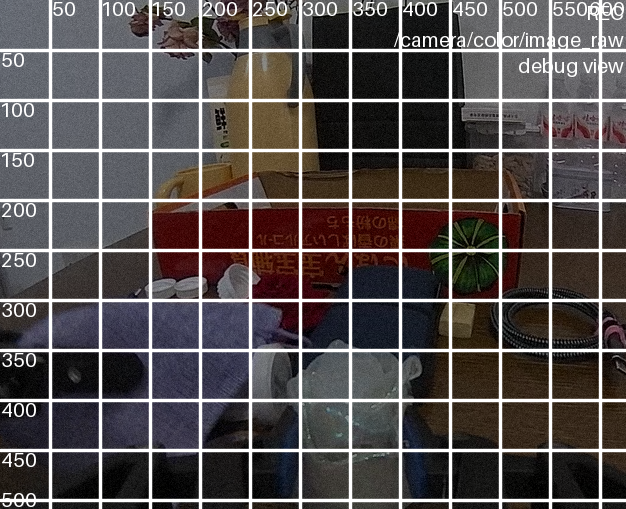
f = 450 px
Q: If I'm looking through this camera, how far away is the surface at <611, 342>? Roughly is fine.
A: Roughly 22 centimetres.
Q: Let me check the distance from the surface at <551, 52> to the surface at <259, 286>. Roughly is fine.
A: Roughly 70 centimetres.
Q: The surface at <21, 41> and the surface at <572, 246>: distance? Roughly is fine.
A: Roughly 164 centimetres.
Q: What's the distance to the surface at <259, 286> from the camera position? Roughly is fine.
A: Roughly 30 centimetres.
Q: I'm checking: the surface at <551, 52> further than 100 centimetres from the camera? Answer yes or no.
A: No.
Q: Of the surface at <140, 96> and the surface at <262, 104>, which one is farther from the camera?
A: The surface at <140, 96>.
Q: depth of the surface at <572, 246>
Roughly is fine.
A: Roughly 45 centimetres.
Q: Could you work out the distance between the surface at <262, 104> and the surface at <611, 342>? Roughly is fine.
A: Roughly 56 centimetres.
